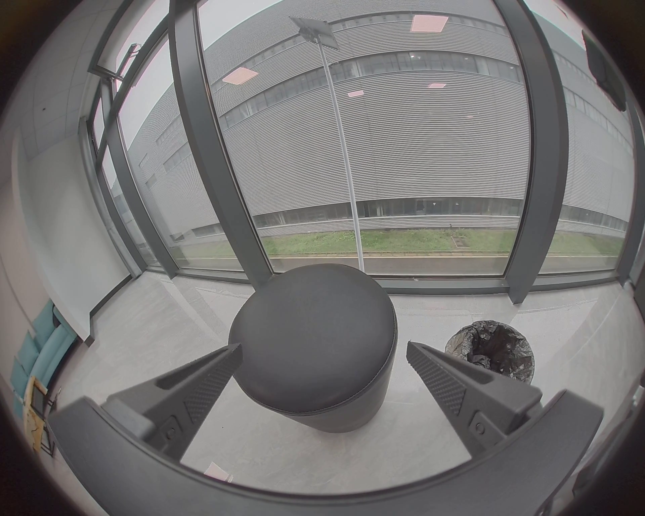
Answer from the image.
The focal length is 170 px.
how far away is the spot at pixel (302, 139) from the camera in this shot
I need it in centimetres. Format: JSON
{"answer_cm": 64.9}
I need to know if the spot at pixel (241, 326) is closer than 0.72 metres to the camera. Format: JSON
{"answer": true}
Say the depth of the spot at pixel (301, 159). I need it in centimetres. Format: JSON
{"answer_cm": 70.2}
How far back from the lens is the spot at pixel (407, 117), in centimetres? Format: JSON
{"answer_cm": 48.8}
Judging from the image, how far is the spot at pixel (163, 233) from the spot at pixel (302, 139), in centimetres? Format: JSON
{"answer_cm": 180.6}
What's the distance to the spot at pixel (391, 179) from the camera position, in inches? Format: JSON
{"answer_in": 25.4}
